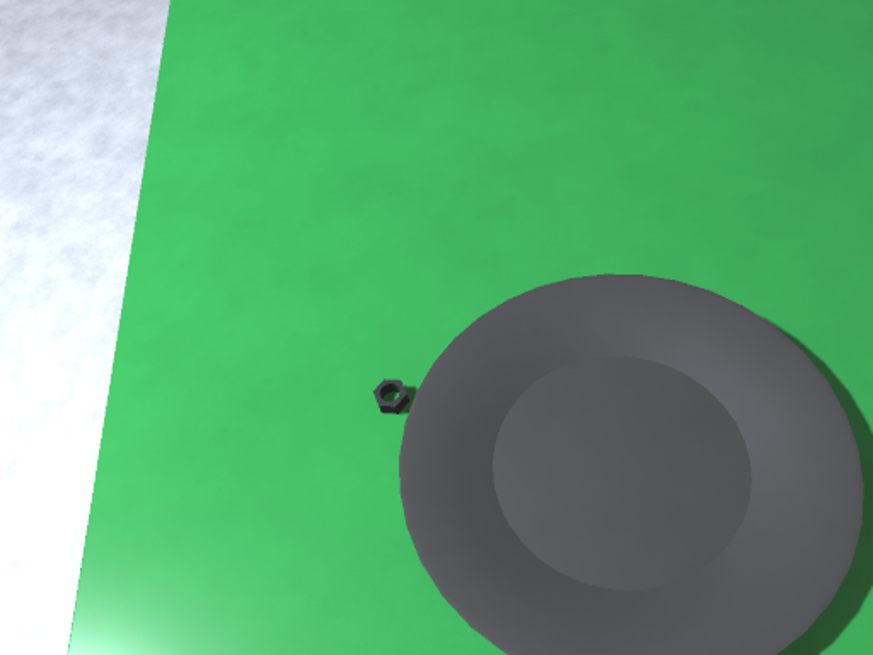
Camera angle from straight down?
35 degrees.
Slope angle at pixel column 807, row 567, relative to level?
15 degrees.
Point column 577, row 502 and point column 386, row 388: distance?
14.0 cm.
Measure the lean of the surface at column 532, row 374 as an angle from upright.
74 degrees.
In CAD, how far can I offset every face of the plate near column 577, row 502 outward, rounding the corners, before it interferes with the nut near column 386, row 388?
1.2 cm.
